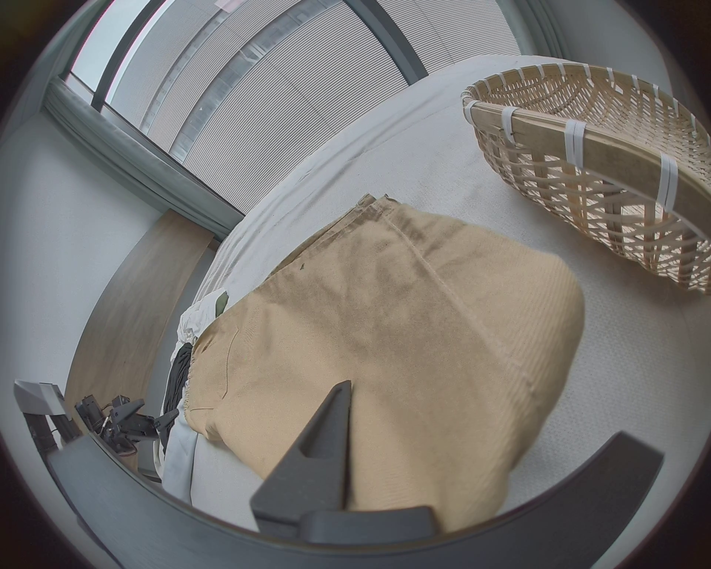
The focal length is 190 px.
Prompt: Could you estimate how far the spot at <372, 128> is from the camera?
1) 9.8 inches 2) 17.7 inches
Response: 2

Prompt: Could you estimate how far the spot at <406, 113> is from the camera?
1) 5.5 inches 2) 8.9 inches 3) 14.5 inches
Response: 3

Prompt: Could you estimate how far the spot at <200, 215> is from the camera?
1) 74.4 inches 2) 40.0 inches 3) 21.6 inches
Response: 2

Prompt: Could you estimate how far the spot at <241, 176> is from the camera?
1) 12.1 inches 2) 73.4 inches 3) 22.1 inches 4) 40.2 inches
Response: 4

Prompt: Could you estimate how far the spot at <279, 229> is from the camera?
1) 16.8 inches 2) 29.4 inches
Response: 1

